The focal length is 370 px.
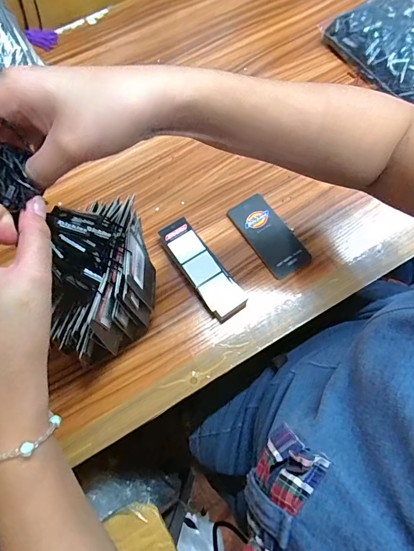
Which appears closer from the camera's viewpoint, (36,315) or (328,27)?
(36,315)

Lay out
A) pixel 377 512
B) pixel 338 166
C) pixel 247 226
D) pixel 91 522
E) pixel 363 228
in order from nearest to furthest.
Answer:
pixel 377 512
pixel 91 522
pixel 338 166
pixel 247 226
pixel 363 228

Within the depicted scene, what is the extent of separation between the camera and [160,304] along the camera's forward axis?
42.8cm

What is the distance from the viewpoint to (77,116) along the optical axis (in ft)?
0.661

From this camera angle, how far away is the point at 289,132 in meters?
0.267

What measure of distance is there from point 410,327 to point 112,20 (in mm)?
653

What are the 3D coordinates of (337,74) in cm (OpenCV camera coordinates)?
(19.8, -30.6, 55.5)

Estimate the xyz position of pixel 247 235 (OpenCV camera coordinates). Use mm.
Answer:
(50, -50, 455)

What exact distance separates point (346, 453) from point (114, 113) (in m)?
0.242

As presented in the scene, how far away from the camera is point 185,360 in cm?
40.3

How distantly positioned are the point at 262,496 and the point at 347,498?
0.185ft

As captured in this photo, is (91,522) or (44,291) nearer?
(44,291)

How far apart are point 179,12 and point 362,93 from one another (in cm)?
47.6

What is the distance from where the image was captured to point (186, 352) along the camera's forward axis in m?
0.405

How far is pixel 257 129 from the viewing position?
0.258 m

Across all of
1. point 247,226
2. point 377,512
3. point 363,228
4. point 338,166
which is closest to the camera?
point 377,512

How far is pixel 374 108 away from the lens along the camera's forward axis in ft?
0.910

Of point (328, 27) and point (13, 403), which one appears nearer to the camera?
point (13, 403)

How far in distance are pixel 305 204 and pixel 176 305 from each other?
0.210m

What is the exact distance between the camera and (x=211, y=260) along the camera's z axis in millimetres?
424

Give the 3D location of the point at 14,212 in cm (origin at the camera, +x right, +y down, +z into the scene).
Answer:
(-11.4, -3.8, 21.7)

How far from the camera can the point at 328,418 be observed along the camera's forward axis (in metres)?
0.252

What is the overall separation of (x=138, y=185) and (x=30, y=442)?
35.9cm
